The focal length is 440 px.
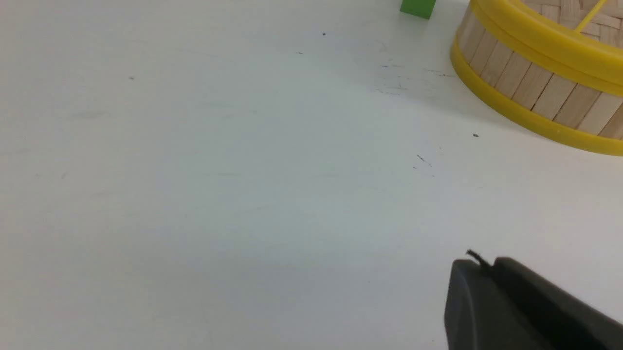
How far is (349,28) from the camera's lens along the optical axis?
0.445 metres

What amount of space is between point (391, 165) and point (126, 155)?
0.174m

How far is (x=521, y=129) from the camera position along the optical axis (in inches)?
14.41

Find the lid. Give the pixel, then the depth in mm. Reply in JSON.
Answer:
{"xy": [560, 41], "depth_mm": 321}

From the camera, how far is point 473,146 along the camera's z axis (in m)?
0.339

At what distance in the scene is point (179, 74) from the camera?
0.344 m

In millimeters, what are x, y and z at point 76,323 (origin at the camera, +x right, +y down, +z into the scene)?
(-106, 64, 199)

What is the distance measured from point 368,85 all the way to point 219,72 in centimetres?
12.5

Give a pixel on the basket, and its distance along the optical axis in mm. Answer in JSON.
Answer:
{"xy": [535, 92], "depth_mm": 352}

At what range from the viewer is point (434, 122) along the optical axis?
35.4cm

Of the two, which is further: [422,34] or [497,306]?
[422,34]

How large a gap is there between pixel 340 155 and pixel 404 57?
166 millimetres

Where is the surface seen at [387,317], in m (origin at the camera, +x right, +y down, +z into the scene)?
(0.038, 0.070, 0.226)

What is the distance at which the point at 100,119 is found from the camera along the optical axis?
0.293 meters

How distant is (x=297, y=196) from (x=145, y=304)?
10.6 centimetres

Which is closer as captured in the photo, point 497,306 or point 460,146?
point 497,306

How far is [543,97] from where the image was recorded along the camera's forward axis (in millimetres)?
350

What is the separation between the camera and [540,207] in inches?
11.92

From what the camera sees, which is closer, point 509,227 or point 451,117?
point 509,227
